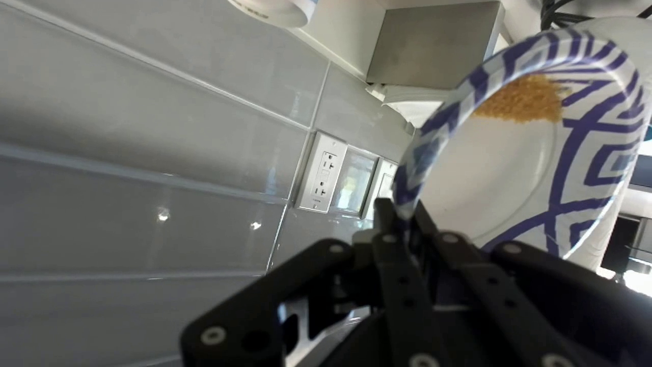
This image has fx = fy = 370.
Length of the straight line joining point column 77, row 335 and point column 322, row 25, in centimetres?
42.6 cm
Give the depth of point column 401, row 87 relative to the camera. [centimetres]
52.0 cm
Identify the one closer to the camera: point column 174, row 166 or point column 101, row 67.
Point column 101, row 67
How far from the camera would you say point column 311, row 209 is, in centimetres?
55.7 cm
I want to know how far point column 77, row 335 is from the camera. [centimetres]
35.2 cm
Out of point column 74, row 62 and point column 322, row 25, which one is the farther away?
Point column 322, row 25
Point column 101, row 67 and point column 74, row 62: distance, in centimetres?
1.9 cm
